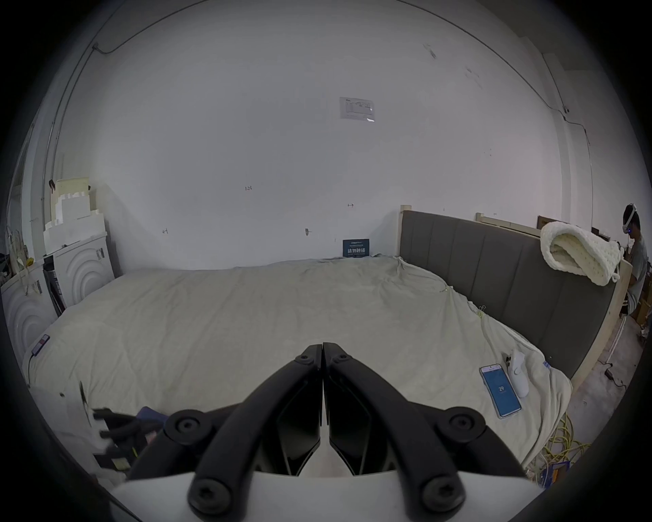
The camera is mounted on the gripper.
**How far away from the viewer does point (x=302, y=361) sit? Use centimeters. Digits only.**
8.4

**Point (x=196, y=285): more than 170cm from the lens or not?**
no

**Which sits further from the lens, point (x=193, y=405) or point (x=219, y=188)?**
point (x=219, y=188)

**What's the z-distance of point (x=203, y=255) from the camera? Use centimeters. Digits only.**
109.4

**the depth at point (x=333, y=223)? Use centimeters. Digits only.**
117.1

**Estimate the distance between the camera and point (x=324, y=212). Use centimeters. Digits only.**
114.0

